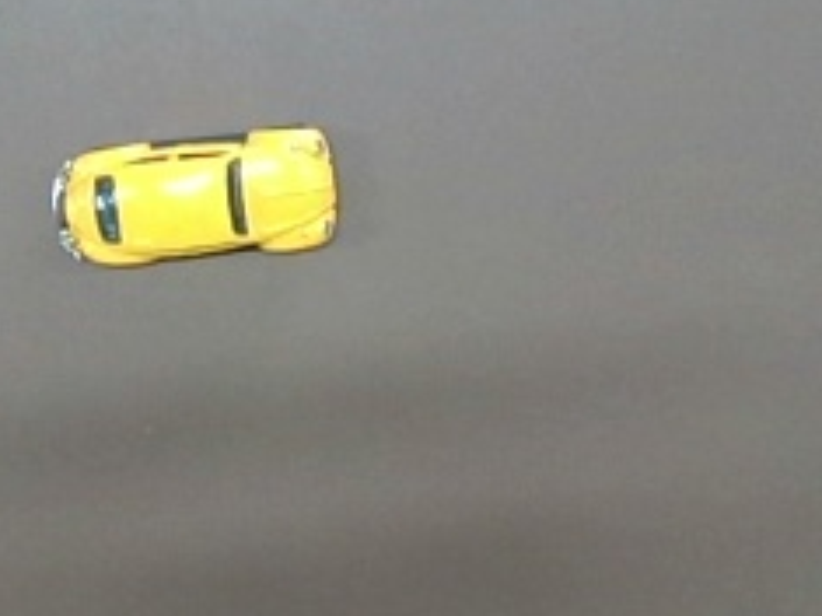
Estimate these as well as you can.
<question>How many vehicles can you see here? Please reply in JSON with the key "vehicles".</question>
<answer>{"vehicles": 1}</answer>
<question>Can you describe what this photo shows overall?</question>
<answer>A yellow toy car, shaped like a classic rounded Beetle, is seen from above near the upper left. It sits on a plain grey surface, and the rest of the view is mostly empty. The picture is a little soft and blurry.</answer>
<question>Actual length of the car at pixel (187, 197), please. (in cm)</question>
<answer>11.1 centimetres</answer>
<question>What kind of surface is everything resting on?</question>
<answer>It's a plain grey surface with some soft, darker shading across it.</answer>
